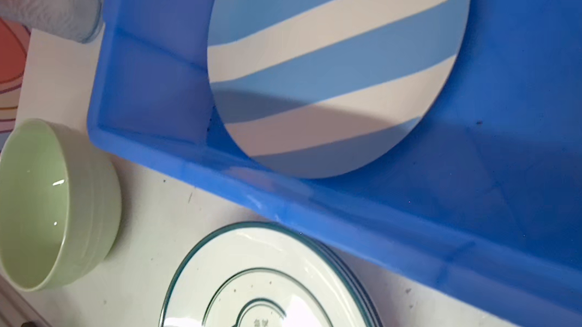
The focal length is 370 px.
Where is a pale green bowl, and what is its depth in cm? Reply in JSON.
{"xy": [30, 208], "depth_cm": 40.0}
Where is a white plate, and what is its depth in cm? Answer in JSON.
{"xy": [270, 326], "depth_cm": 27.3}
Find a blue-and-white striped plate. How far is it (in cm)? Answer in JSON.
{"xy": [339, 19], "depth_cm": 24.6}
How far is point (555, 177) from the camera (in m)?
0.198
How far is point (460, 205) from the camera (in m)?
0.220
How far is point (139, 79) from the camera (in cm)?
25.8
